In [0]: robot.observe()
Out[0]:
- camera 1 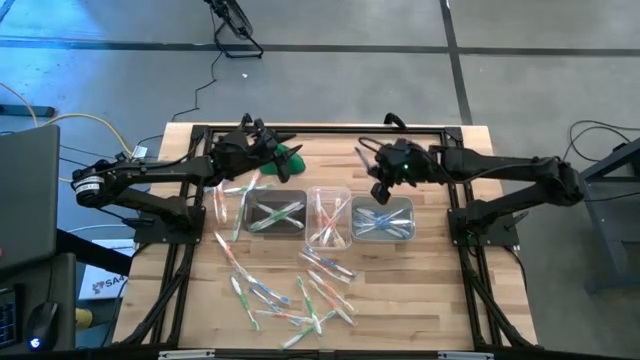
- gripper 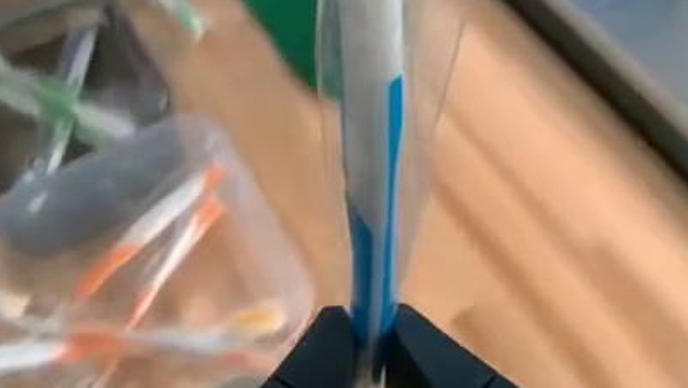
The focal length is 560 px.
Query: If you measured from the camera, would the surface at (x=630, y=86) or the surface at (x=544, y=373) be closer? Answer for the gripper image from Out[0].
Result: surface at (x=544, y=373)
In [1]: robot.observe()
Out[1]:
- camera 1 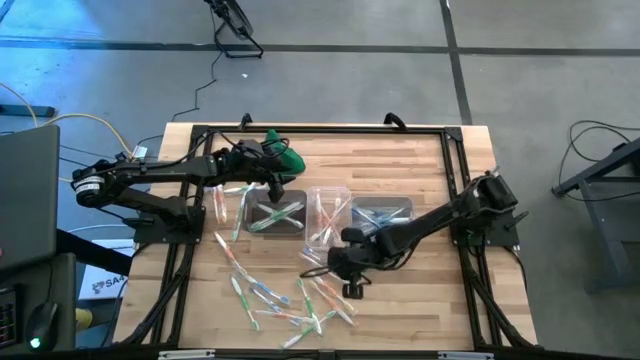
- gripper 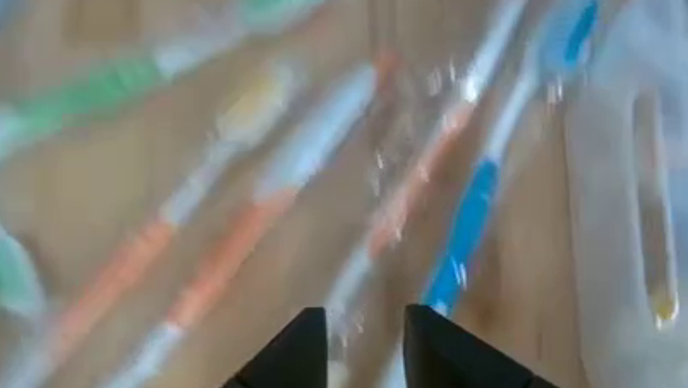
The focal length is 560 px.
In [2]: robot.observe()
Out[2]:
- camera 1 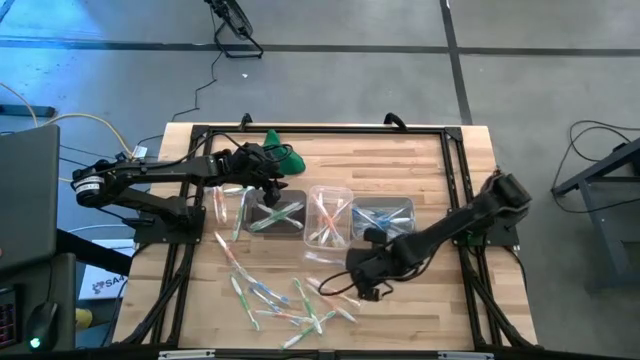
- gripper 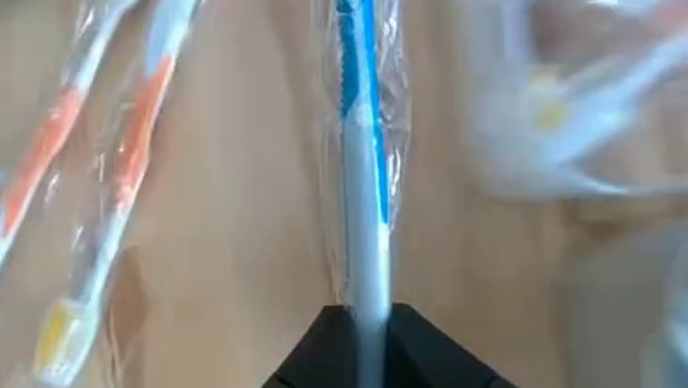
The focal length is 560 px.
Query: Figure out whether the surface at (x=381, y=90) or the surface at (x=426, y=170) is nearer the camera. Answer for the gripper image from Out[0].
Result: surface at (x=381, y=90)
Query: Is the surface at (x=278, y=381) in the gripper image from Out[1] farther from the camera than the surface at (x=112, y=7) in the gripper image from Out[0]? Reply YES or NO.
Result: NO
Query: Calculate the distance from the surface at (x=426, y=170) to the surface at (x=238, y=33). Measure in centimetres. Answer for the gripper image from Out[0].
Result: 18.7
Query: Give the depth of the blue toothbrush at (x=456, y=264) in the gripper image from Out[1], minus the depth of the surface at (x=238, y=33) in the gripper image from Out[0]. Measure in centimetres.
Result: -25.1
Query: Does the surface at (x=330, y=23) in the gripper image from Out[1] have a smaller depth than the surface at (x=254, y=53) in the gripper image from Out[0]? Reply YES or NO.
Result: YES
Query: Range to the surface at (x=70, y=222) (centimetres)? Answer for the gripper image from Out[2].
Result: 20.2
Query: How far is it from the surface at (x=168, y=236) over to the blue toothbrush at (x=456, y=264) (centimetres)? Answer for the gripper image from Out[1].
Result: 9.9
